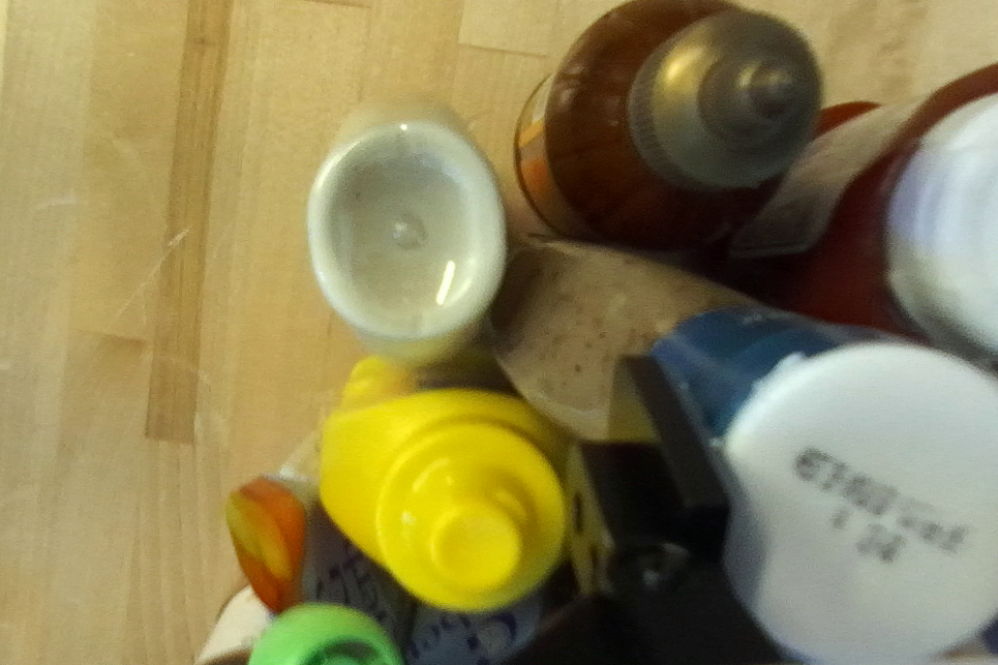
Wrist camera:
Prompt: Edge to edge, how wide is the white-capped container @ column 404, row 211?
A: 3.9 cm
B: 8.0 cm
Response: A

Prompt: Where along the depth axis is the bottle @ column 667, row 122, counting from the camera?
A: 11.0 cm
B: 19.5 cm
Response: B

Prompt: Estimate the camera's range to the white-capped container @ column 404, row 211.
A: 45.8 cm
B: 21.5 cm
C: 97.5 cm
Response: B

